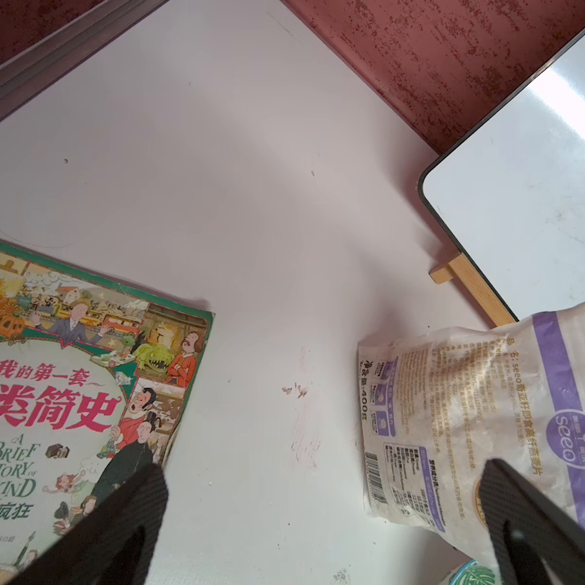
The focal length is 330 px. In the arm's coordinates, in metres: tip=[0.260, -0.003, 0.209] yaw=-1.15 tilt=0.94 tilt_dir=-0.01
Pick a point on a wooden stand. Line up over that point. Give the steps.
Wooden stand: at (458, 269)
Spot straight below the gripper: (198, 441)
Gap right in the picture ≈ 0.271 m
Gap up in the picture ≈ 0.175 m
Picture right, in the arm's axes = (cos(yaw), sin(yaw)) = (cos(-1.15), sin(-1.15)) = (0.408, -0.913)
Picture up, in the arm's axes = (-sin(yaw), cos(yaw)) = (0.913, 0.408)
Move = gap right × picture right + gap up × picture up = 0.271 × (0.408, -0.913) + 0.175 × (0.913, 0.408) = (0.270, -0.176) m
New position = tip + move = (0.260, -0.003) + (0.270, -0.176) = (0.530, -0.179) m
Length of the move = √(0.270² + (-0.176)²) = 0.322 m
Lined up to begin with (within 0.02 m)? 0.322 ≥ 0.02, so no
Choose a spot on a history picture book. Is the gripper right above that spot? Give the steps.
History picture book: at (29, 366)
Spot straight below the gripper: (198, 441)
Gap right in the picture ≈ -0.114 m
Gap up in the picture ≈ 0.046 m
Picture right, in the arm's axes = (cos(yaw), sin(yaw)) = (cos(-1.15), sin(-1.15)) = (0.408, -0.913)
Picture up, in the arm's axes = (-sin(yaw), cos(yaw)) = (0.913, 0.408)
Move = gap right × picture right + gap up × picture up = -0.114 × (0.408, -0.913) + 0.046 × (0.913, 0.408) = (-0.005, 0.123) m
New position = tip + move = (0.260, -0.003) + (-0.005, 0.123) = (0.255, 0.120) m
Length of the move = √((-0.005)² + 0.123²) = 0.123 m
Lined up (within 0.02 m)? 0.123 ≥ 0.02, so no
